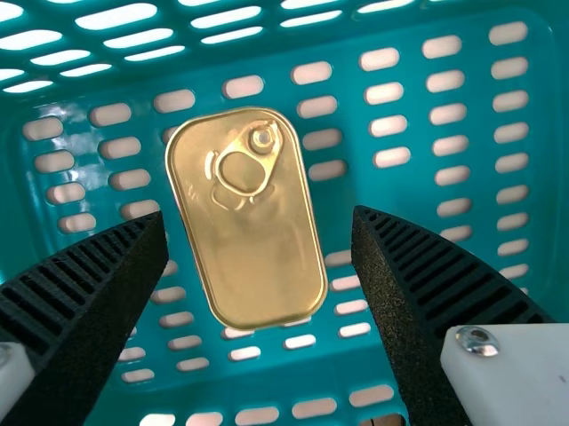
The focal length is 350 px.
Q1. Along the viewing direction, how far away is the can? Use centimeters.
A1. 15.9 cm

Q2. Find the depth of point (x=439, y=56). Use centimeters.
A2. 19.0 cm

